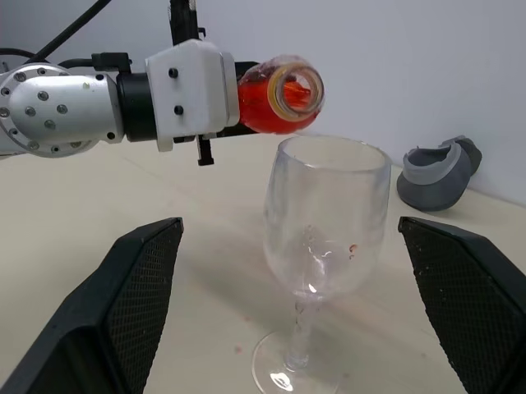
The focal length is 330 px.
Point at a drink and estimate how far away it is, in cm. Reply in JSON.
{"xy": [268, 110], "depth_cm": 19.1}
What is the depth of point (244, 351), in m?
0.271
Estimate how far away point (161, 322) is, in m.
0.083
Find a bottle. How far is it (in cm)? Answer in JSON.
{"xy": [279, 95], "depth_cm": 18.5}
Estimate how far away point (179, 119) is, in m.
0.183
